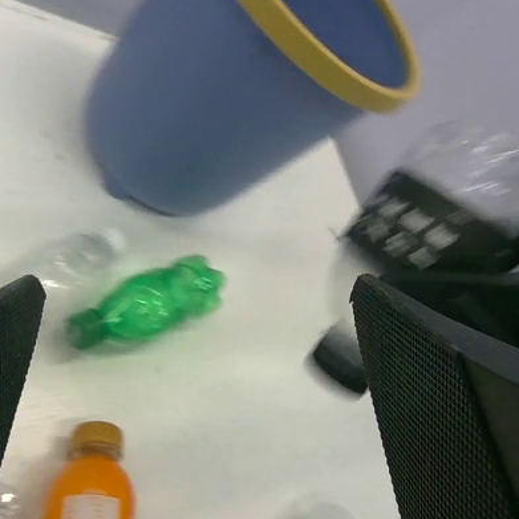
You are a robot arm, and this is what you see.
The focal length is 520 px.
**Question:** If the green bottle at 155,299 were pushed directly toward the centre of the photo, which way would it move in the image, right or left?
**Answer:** right

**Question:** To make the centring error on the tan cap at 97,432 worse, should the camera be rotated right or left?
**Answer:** right

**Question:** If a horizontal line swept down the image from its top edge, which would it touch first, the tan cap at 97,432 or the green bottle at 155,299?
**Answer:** the green bottle

